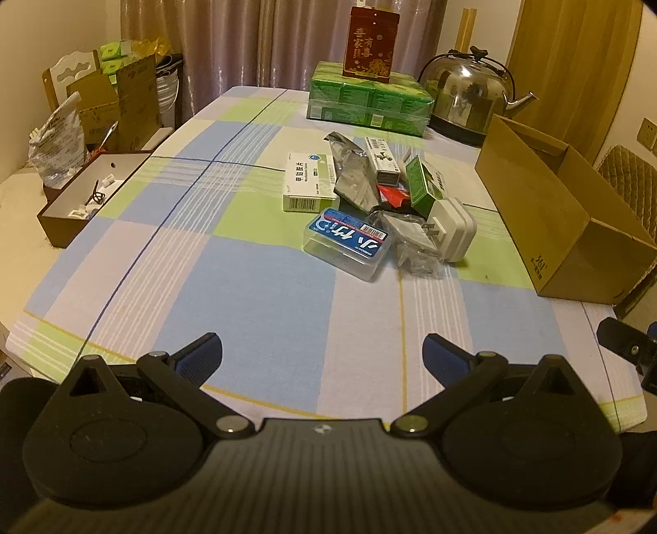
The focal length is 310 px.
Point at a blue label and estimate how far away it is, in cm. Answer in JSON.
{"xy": [347, 243], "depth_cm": 30.9}
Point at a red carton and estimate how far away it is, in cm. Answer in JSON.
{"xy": [370, 43], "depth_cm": 52.6}
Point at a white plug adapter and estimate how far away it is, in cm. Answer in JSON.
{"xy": [452, 227], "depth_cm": 32.0}
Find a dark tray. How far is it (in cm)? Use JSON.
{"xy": [88, 195], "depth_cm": 74.0}
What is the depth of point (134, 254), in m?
0.306
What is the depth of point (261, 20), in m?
1.167
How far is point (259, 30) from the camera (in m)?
1.213
